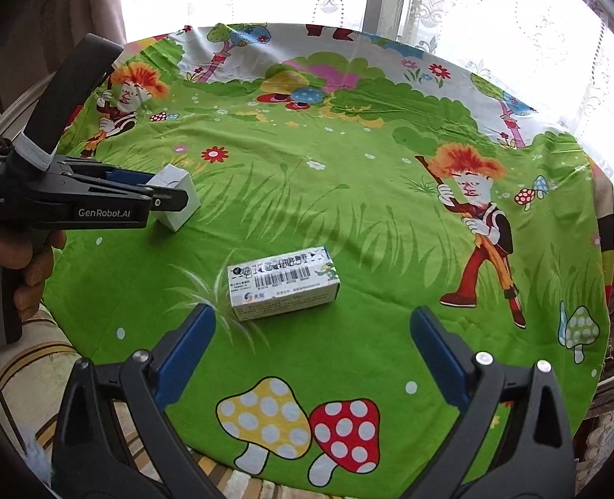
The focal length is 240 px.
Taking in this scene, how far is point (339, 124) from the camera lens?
0.33 m

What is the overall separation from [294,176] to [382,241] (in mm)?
115

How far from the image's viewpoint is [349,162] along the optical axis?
27.3 cm

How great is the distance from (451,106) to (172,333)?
1.540 ft

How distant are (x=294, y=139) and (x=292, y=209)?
0.13 m

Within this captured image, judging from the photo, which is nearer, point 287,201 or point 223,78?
point 287,201

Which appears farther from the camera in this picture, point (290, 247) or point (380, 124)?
point (380, 124)

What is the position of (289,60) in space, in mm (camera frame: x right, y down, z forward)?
(-36, -356, 360)

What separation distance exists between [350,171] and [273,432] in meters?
0.26

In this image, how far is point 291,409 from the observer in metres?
0.14

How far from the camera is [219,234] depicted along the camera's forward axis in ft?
0.68

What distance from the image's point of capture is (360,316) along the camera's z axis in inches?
6.86

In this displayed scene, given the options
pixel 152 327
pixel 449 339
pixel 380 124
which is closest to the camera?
pixel 449 339

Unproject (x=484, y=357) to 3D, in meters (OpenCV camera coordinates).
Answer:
(0.063, 0.040, 0.064)

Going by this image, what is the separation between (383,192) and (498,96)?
0.38 meters

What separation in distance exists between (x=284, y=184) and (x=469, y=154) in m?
0.28

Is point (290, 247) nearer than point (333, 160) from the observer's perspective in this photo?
Yes

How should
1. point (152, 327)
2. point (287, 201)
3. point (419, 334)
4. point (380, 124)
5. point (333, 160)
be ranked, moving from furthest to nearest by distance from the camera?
point (380, 124) → point (333, 160) → point (287, 201) → point (152, 327) → point (419, 334)

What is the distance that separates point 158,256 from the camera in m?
0.19

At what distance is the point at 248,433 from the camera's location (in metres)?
0.12

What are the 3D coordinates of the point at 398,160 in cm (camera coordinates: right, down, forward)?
(11.8, -11.4, 28.5)

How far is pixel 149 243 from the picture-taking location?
7.72 inches

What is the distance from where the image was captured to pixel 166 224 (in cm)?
20.2
